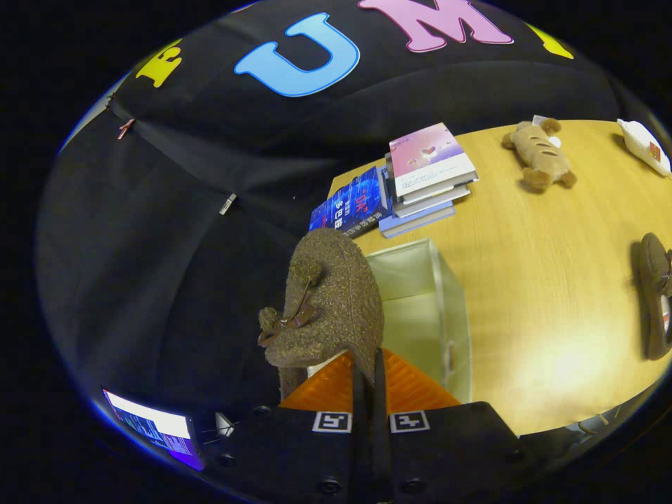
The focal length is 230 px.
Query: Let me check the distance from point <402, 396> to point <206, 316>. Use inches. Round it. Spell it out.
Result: Thirty-three inches
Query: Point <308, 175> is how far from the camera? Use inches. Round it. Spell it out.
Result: Thirty-three inches
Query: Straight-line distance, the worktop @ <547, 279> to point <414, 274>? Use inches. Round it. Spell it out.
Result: Nine inches
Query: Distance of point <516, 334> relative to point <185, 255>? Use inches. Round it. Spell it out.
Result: Thirty-eight inches
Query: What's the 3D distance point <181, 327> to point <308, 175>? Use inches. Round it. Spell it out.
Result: Thirty-two inches
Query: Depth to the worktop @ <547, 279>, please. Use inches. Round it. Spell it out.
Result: Nine inches
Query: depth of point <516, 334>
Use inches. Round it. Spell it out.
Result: Nine inches
